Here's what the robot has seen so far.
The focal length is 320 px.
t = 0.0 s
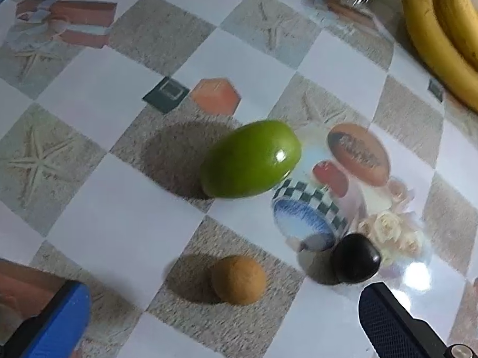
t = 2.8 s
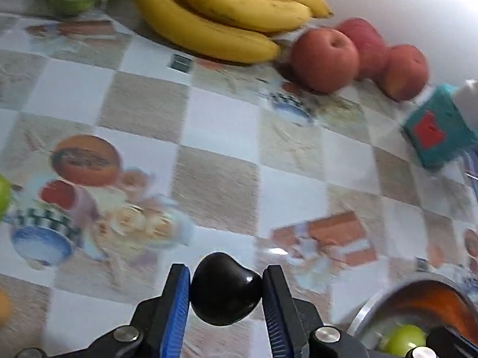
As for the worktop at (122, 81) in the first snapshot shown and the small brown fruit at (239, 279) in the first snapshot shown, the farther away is the worktop.
